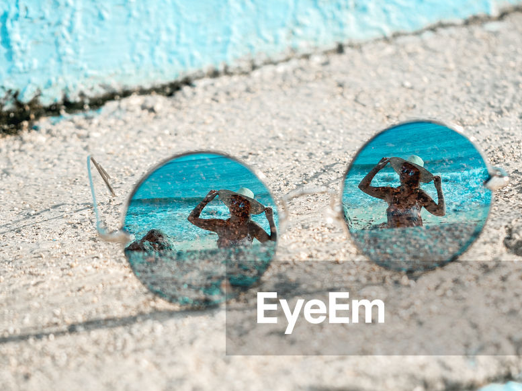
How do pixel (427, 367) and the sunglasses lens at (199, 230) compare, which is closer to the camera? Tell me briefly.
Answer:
Pixel (427, 367).
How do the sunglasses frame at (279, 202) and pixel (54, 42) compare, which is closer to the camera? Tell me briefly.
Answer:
The sunglasses frame at (279, 202).
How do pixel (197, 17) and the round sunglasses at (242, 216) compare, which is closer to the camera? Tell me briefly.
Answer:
The round sunglasses at (242, 216).
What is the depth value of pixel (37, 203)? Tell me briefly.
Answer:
Roughly 12.1 in.
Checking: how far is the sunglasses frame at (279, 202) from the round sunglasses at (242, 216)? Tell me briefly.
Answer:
Roughly 0.6 in.
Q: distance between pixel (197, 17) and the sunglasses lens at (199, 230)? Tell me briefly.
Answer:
Somewhere around 5.5 in.
